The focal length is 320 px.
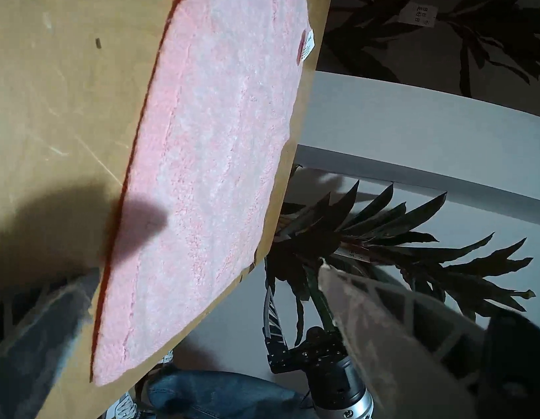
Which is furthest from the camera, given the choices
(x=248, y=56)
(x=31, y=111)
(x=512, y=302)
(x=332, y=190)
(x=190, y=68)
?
(x=332, y=190)

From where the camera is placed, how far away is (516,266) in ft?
3.318

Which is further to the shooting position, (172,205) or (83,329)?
(172,205)

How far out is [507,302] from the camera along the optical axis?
0.983 meters

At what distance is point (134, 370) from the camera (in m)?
0.173

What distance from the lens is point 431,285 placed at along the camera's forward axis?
113.0 cm

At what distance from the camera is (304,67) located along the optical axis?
1.636ft

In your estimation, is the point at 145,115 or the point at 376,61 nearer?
the point at 145,115

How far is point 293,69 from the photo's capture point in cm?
37.3

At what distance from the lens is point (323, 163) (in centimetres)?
115.0

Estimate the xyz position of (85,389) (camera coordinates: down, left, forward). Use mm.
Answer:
(82, 80, 129)

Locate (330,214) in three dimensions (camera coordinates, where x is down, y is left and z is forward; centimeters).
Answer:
(1.7, -18.9, 102.6)

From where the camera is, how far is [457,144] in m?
0.806

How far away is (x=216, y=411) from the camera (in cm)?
86.9

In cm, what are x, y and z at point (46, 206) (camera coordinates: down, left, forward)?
(0.0, 6.5, 8.4)

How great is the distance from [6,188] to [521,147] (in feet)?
3.314

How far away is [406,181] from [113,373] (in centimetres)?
111.2

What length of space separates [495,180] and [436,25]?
0.627 m

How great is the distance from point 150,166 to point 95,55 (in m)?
0.051

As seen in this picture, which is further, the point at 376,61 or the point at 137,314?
the point at 376,61

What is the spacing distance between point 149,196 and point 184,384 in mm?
952

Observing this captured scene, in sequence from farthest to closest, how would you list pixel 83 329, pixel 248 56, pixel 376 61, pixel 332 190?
pixel 332 190 > pixel 376 61 > pixel 248 56 > pixel 83 329

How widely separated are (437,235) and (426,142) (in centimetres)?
66.5
